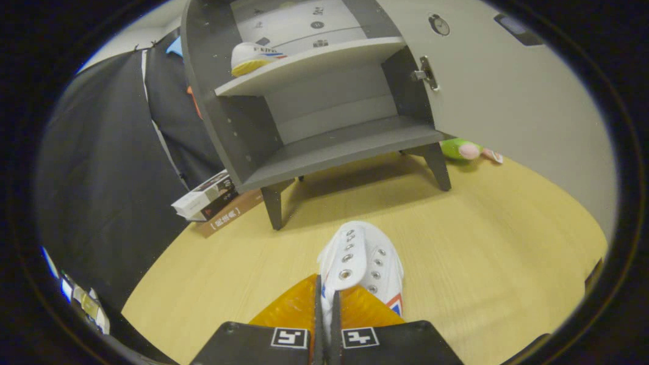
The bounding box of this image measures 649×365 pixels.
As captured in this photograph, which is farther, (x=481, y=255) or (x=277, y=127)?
(x=277, y=127)

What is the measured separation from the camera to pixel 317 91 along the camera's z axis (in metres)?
0.447

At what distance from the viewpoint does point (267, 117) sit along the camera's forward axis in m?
0.453

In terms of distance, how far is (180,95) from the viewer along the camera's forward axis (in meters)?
0.665

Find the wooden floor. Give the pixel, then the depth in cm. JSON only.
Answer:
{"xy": [476, 249], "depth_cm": 15.6}

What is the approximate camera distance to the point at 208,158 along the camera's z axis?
77.0 centimetres

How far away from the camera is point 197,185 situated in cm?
84.5

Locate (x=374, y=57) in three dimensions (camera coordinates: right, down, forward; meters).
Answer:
(0.095, -0.284, 0.307)

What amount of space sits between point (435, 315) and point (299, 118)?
516 millimetres

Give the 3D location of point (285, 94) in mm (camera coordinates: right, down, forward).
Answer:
(-97, -256, 451)

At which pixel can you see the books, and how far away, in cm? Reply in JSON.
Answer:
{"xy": [210, 201], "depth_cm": 40.7}

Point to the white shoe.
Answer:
(361, 265)

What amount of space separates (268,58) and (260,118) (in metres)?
0.179

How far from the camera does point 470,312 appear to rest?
9.4 cm

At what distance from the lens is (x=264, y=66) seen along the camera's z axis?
244mm

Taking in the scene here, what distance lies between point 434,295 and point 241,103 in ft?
1.466

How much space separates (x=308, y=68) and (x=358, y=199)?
0.285 metres

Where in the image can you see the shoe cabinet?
(317,140)

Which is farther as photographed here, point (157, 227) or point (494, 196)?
point (157, 227)

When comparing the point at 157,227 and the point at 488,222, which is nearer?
the point at 488,222

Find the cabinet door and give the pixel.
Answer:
[506,85]

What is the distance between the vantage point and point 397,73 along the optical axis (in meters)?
0.336
